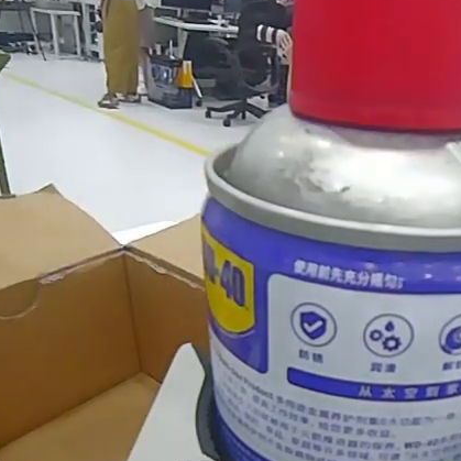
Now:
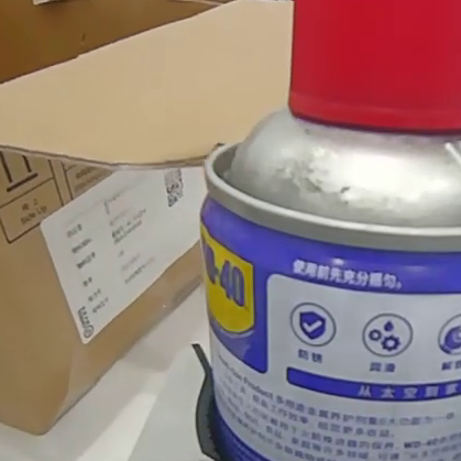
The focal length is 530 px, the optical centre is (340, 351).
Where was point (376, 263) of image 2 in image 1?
moved
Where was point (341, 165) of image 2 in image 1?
moved
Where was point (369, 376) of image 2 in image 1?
moved
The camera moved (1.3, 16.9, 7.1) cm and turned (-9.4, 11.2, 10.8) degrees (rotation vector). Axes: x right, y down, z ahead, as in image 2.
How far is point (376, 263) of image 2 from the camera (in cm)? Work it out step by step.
In image 1: it moved, so can't triangulate
Estimated depth ≈ 7.1 cm
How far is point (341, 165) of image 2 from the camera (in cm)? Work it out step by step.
In image 1: it moved, so can't triangulate
Estimated depth ≈ 7.4 cm
